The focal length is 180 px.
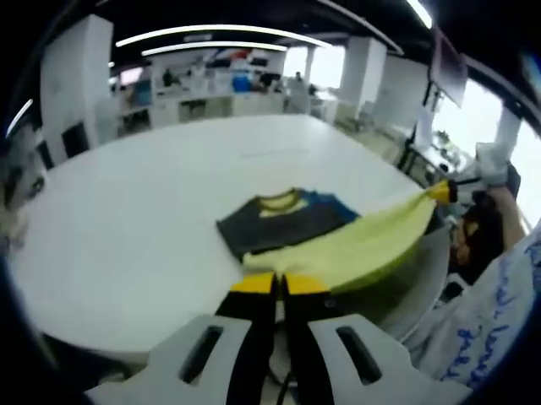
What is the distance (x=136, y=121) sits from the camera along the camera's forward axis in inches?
100.43

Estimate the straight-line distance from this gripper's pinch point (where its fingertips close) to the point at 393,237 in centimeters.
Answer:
19.1

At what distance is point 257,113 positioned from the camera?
244.1 centimetres

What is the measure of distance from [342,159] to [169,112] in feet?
7.231

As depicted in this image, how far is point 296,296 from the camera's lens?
8.4 cm

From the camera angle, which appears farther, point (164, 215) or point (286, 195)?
point (286, 195)

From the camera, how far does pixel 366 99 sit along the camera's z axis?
356.5cm

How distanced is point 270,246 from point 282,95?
265.4 centimetres

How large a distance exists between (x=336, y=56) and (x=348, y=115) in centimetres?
193.5

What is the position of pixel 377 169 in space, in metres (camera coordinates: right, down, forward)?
(0.484, -0.137, 0.770)

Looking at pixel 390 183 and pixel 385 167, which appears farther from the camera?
pixel 385 167

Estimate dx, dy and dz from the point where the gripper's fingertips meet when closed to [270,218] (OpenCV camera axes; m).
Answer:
(-0.013, 0.000, 0.318)

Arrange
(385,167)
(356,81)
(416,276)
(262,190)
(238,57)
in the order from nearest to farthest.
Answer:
1. (416,276)
2. (262,190)
3. (385,167)
4. (356,81)
5. (238,57)

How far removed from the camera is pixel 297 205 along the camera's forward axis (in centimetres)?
49.2

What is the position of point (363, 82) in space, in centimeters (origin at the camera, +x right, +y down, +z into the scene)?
(204.9, -273.1, 326.1)

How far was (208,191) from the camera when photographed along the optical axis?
51.0 cm

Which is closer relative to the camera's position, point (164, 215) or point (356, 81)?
point (164, 215)

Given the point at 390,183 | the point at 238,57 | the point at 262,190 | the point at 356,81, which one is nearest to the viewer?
the point at 262,190

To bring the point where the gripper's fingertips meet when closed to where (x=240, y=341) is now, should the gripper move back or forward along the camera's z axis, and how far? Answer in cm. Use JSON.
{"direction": "back", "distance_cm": 7.5}

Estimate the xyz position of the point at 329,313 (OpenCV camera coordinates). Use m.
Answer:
(0.024, 0.053, 0.068)

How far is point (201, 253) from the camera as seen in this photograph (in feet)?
1.157

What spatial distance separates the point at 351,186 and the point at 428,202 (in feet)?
1.217

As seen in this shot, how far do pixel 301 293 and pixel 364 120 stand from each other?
13.806 feet

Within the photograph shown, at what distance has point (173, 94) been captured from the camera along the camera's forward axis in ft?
6.975

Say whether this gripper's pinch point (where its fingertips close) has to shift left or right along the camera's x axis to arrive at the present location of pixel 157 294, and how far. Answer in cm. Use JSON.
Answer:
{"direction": "left", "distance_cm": 23.2}

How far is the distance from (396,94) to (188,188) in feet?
16.923

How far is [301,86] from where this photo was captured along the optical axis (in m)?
2.252
